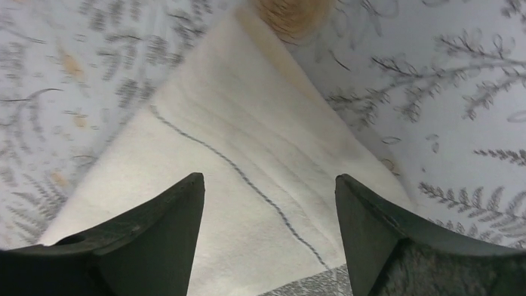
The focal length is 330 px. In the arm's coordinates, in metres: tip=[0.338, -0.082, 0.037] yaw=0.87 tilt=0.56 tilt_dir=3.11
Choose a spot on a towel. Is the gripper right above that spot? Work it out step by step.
Towel: pixel (238, 123)
Going straight down, the gripper lands at: (291, 148)
Gap right in the picture ≈ -0.031 m
Gap up in the picture ≈ 0.010 m
Picture right, in the arm's axes = (cos(yaw), sin(yaw)) = (cos(0.87), sin(0.87)) = (0.645, 0.764)
Picture up, in the arm's axes = (-sin(yaw), cos(yaw)) = (-0.764, 0.645)
Move = gap right × picture right + gap up × picture up = -0.031 × (0.645, 0.764) + 0.010 × (-0.764, 0.645) = (-0.028, -0.017) m
Target = tip + move = (0.338, -0.082) + (-0.028, -0.017) = (0.310, -0.099) m
Length of the move = √((-0.028)² + (-0.017)²) = 0.033 m
Lined up (within 0.02 m)? 0.033 ≥ 0.02, so no
